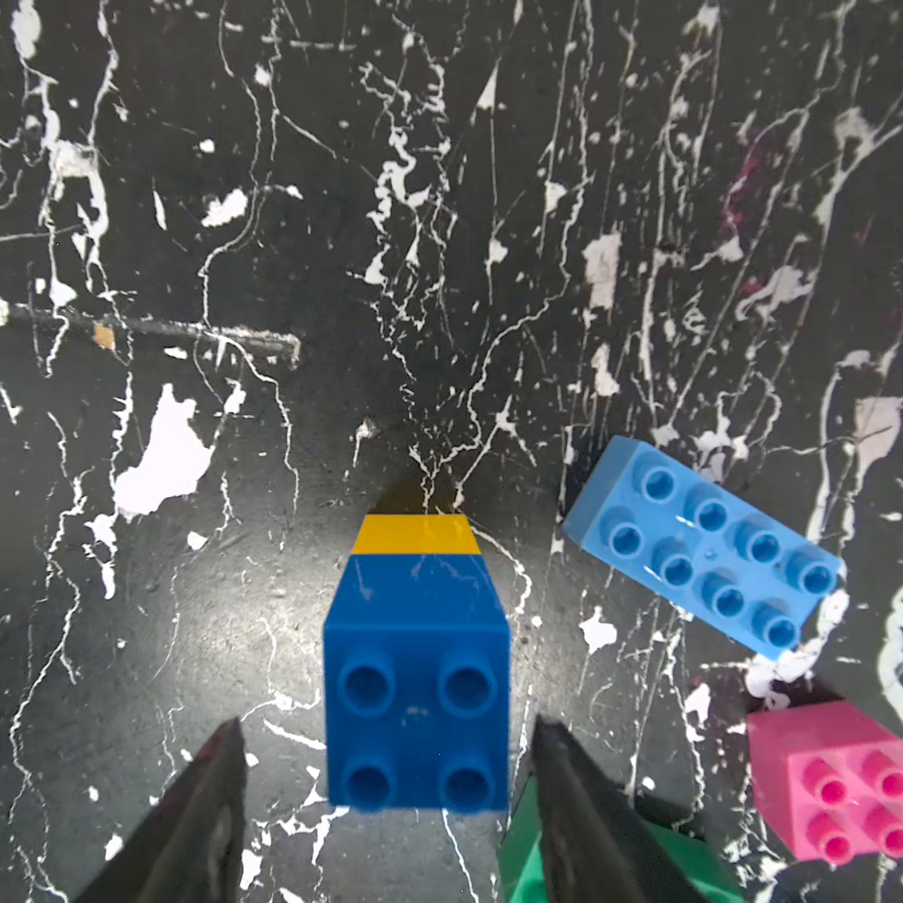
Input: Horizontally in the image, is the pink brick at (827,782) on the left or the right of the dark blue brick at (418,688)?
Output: right
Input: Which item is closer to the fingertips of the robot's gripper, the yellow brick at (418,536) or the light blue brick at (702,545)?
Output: the yellow brick
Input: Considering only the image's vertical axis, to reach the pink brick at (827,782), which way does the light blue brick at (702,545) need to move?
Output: down
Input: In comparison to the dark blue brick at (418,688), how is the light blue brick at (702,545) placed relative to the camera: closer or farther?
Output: farther
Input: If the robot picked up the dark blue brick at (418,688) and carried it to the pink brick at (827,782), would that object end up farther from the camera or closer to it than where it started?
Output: farther
